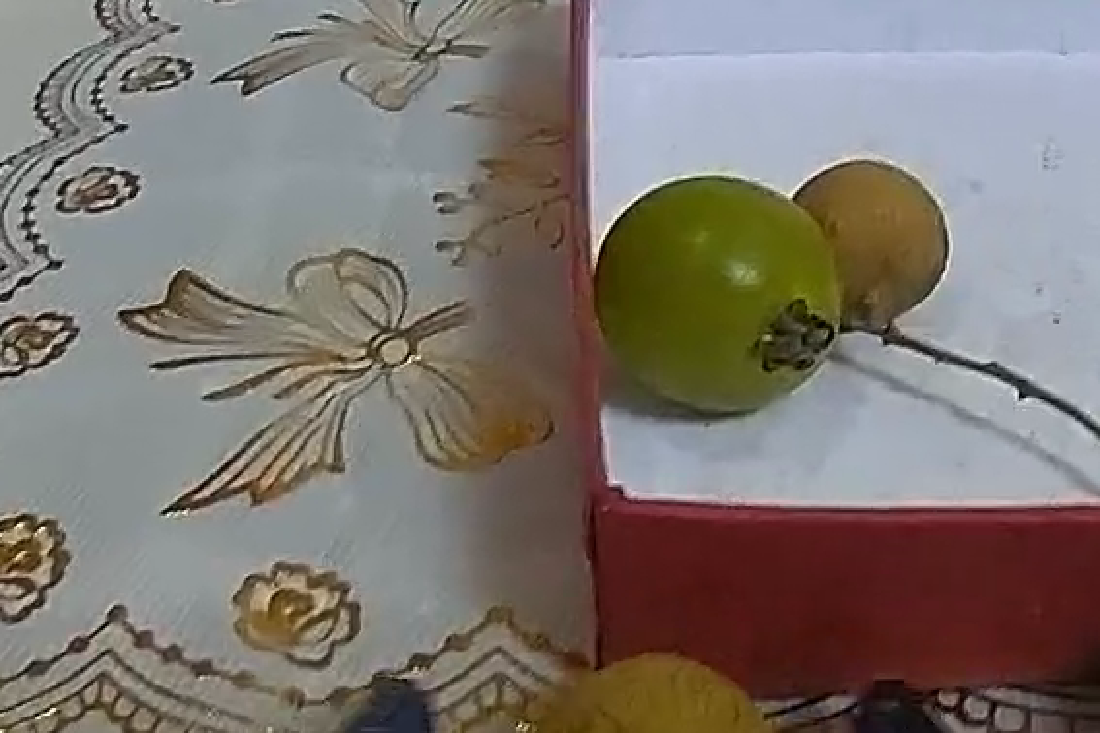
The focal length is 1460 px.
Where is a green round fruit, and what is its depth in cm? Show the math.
Location: (714, 280)
Edges: (594, 295), (841, 295)
Span in pixels = 841 - 594 = 247 px
Real span ≈ 3.5 cm
Depth = focal length × real span / span in pixels = 1460 × 3.5 / 247 = 20.7 cm
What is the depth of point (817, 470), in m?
0.208
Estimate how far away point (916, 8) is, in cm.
31.4
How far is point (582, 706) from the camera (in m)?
0.142
